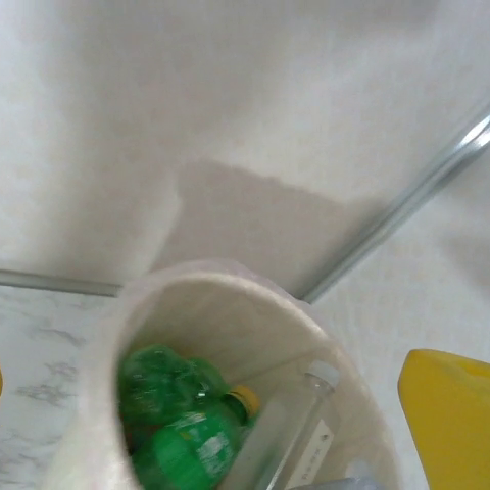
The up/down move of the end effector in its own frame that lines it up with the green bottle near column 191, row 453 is 21cm down.
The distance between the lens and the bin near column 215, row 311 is 43cm.
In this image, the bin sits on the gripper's right.
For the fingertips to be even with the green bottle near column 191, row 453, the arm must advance 11cm.
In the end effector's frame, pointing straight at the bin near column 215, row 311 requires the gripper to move down.
